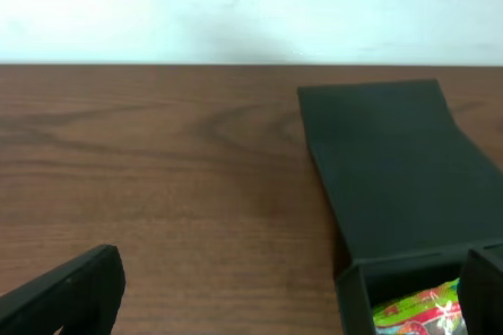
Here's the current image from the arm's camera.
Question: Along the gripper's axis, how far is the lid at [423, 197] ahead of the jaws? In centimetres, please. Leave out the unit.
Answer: 23.0

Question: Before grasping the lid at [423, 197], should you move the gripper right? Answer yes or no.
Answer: Yes.

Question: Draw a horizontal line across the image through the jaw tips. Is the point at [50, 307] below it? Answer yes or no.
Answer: Yes.

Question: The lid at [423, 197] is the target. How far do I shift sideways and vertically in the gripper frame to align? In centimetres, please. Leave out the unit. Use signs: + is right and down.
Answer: [13.4, 14.3]

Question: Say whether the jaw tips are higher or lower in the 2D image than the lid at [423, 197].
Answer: Lower.

